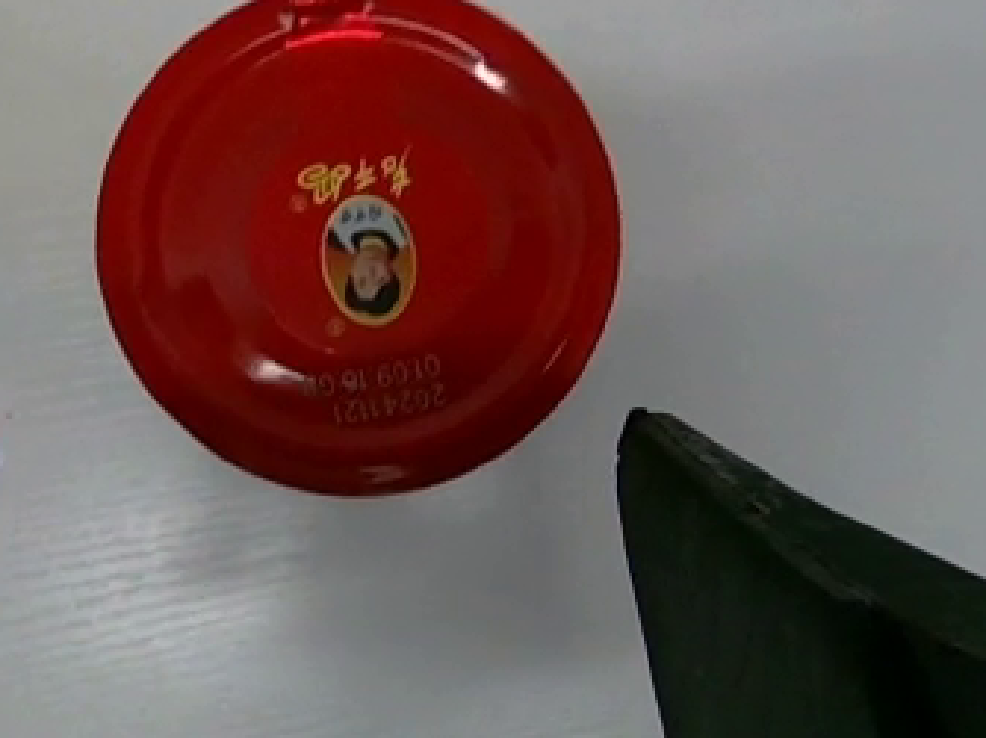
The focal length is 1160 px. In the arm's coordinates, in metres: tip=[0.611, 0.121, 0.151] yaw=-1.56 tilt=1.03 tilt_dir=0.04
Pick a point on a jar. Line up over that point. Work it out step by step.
Jar: pixel (361, 240)
Spot straight below the gripper: (298, 429)
Error right in the picture ~ 0.008 m
Error up in the picture ~ 0.023 m
Picture right, in the arm's axes = (cos(yaw), sin(yaw)) = (cos(-1.56), sin(-1.56)) = (0.011, -1.000)
Picture up, in the arm's axes = (-sin(yaw), cos(yaw)) = (1.000, 0.011)
Move = error right * picture right + error up * picture up = 0.008 * (0.011, -1.000) + 0.023 * (1.000, 0.011) = (0.023, -0.008) m
New position = tip + move = (0.611, 0.121) + (0.023, -0.008) = (0.634, 0.113) m
Distance to move = sqrt(0.023**2 + (-0.008)**2) = 0.024 m
Already lined up (within 0.02 m)? 0.024 >= 0.02, so no
